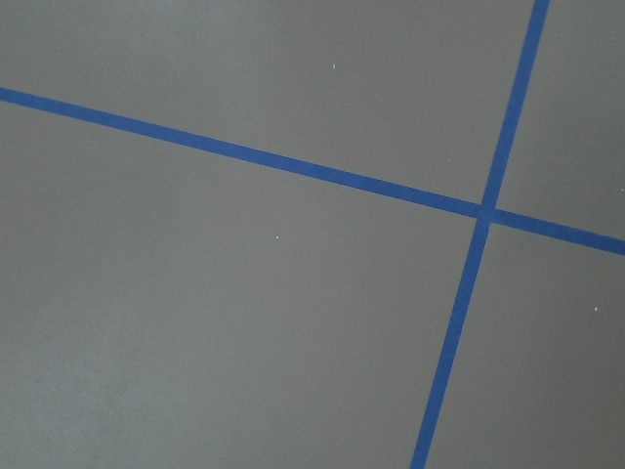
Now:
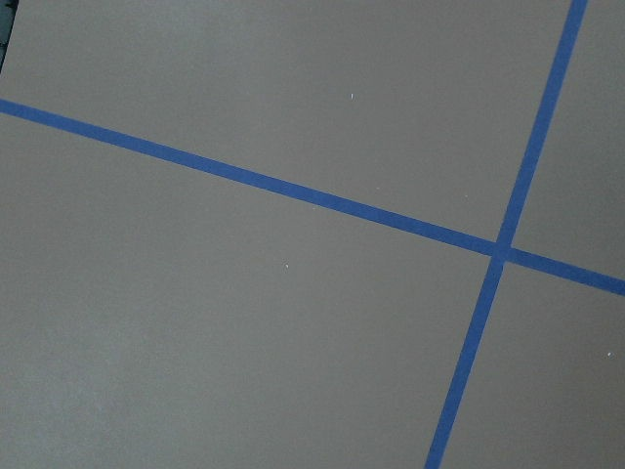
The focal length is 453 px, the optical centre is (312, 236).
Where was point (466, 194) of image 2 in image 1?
[450, 159]
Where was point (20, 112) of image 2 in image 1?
[6, 96]
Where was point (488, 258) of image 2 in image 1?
[474, 220]
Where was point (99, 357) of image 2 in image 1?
[92, 337]
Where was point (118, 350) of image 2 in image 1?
[112, 329]
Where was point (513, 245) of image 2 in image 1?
[497, 206]
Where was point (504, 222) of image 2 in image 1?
[488, 184]
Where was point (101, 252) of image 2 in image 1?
[91, 232]
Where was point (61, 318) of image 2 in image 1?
[53, 299]
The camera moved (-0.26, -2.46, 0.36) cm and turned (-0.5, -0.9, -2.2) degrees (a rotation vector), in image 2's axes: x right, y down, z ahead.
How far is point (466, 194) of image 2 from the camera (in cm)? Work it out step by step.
Same point in image 1: (450, 159)
Lens distortion: small
With the camera's turn undone = (450, 159) rotated by (0.5, 0.9, 2.2) degrees = (461, 160)
Parallax in y = 160 − 194 = -34 px
Pixels from centre = 160 − 236 = -76 px
Depth = (focal length × move down − pixels from centre × move ahead) ÷ parallax = (453 × (-2.46) − (-76) × 0.36) ÷ (-34) = (-1114.38 − (-27.36)) ÷ (-34) = -1087.02 ÷ (-34) = 32.0 cm
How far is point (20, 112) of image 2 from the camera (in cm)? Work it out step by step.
Same point in image 1: (6, 96)
Lens distortion: small
With the camera's turn undone = (6, 96) rotated by (0.5, 0.9, 2.2) degrees = (21, 82)
Parallax in y = 82 − 112 = -30 px
Pixels from centre = 82 − 236 = -154 px
Depth = (focal length × move down − pixels from centre × move ahead) ÷ parallax = (453 × (-2.46) − (-154) × 0.36) ÷ (-30) = (-1114.38 − (-55.44)) ÷ (-30) = -1058.94 ÷ (-30) = 35.3 cm
